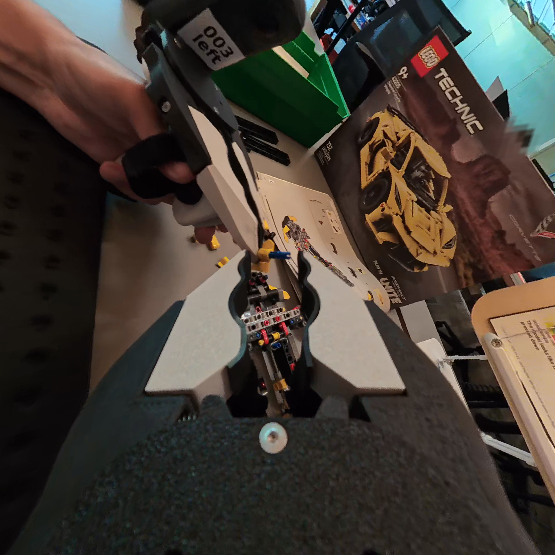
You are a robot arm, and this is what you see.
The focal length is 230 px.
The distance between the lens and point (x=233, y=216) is 15 centimetres.
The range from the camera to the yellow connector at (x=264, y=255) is 15 centimetres.
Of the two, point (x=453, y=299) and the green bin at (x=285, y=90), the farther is point (x=453, y=299).
